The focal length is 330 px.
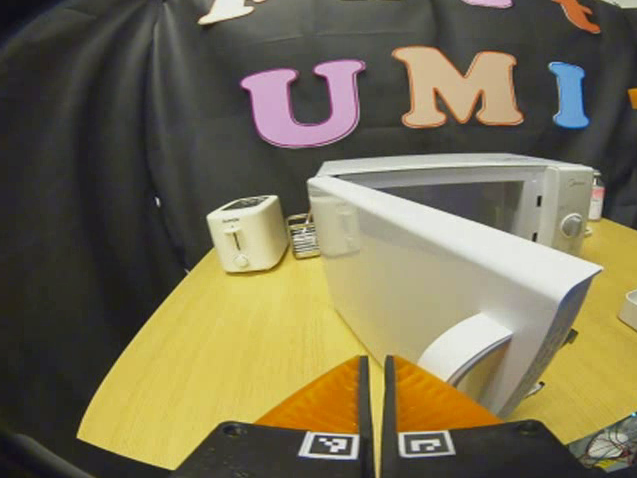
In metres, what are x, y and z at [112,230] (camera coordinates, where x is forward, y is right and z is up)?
(0.667, -0.512, 0.027)

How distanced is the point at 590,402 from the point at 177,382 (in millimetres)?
469

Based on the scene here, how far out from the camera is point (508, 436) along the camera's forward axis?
5.9 centimetres

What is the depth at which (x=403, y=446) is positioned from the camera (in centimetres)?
6.5

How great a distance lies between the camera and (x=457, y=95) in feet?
2.239

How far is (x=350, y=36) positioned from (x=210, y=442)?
2.836 ft

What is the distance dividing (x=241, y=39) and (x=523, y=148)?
32.47 inches

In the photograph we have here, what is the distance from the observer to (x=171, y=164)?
0.776 m

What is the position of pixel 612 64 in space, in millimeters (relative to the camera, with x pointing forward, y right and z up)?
(489, 823, 620)

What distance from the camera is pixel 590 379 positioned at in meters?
0.213

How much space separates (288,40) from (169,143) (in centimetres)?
42.4

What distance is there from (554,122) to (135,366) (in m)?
1.135

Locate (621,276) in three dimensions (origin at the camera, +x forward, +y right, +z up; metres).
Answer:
(0.374, 0.534, -0.074)

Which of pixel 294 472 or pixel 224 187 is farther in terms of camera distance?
pixel 224 187

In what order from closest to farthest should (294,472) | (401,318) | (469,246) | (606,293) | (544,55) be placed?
(294,472) → (469,246) → (401,318) → (606,293) → (544,55)

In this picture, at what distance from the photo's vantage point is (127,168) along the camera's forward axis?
69.9 cm

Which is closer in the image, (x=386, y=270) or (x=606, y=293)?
(x=386, y=270)

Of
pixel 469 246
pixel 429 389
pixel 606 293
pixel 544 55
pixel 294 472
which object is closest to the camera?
pixel 294 472

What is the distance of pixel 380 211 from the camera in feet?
0.741

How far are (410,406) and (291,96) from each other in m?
0.786

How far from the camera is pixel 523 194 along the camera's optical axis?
0.399 meters

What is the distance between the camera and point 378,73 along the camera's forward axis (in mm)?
685

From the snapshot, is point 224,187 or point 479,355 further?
point 224,187
